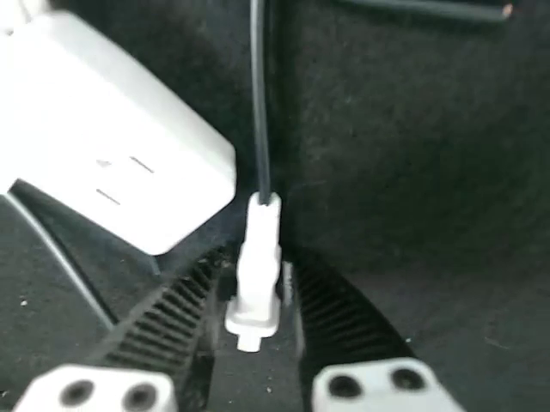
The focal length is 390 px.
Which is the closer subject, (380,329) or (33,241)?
(380,329)

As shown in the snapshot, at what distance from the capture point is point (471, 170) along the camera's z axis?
9.5cm

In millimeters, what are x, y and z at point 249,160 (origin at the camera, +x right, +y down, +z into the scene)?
(-5, -11, 102)

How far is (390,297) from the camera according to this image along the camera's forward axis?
124mm

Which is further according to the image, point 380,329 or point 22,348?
point 22,348

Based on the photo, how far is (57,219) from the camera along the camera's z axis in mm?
121

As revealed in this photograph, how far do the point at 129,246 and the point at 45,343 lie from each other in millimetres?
80

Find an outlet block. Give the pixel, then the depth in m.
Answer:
(112, 162), 0.082 m

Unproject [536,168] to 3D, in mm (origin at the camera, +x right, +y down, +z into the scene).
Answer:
(63, -7, 92)

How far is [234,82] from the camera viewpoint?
0.089 m

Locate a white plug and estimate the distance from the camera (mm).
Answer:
[256, 257], 107 mm

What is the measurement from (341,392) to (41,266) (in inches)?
4.40

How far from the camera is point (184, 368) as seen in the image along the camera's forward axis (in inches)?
3.22

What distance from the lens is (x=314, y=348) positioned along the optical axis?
0.087 meters

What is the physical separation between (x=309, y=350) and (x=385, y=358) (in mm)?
16

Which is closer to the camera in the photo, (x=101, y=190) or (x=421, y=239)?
(x=101, y=190)

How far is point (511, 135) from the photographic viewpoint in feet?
0.289

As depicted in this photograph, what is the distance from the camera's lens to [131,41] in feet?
0.288
